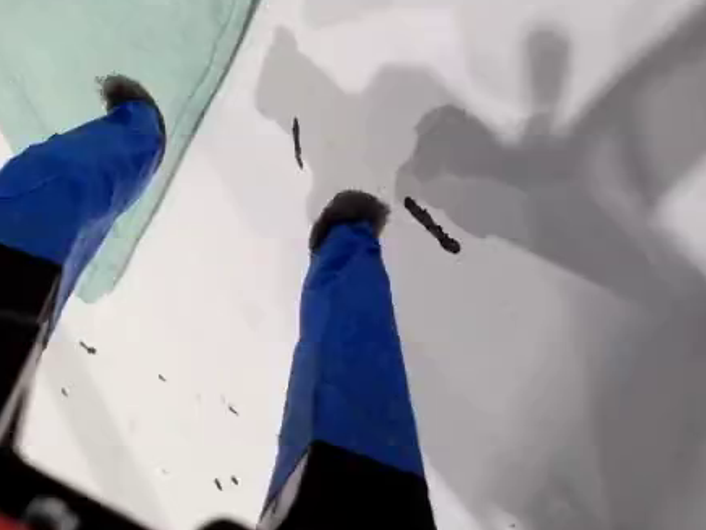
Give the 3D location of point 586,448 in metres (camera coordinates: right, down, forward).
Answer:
(0.046, 0.036, 0.158)

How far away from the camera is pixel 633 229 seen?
0.440ft

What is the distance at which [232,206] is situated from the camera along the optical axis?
0.674ft

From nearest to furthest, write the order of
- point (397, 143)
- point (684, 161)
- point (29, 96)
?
point (684, 161)
point (397, 143)
point (29, 96)

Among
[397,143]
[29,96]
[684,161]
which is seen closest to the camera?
[684,161]

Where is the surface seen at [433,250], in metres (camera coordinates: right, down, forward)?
(0.017, -0.003, 0.165)

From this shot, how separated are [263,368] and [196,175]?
58 mm

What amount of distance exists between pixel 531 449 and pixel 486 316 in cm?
3.1

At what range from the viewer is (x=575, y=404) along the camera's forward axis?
156 mm

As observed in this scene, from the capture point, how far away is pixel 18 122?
0.873 feet

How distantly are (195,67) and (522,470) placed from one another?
0.12 meters

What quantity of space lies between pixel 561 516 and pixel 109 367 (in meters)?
0.19

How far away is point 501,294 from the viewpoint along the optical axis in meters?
0.16

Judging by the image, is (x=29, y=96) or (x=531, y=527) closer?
(x=531, y=527)

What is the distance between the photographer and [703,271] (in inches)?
5.09

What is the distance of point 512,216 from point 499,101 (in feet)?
0.07

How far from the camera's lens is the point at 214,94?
0.19 metres

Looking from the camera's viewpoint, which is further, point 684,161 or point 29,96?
point 29,96

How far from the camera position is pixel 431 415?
0.606 feet

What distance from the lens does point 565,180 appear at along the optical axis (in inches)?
5.46

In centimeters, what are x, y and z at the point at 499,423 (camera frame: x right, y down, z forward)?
(3.1, 3.4, 17.1)

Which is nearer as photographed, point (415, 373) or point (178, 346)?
point (415, 373)

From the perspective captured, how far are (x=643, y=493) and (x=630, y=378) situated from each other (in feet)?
0.08
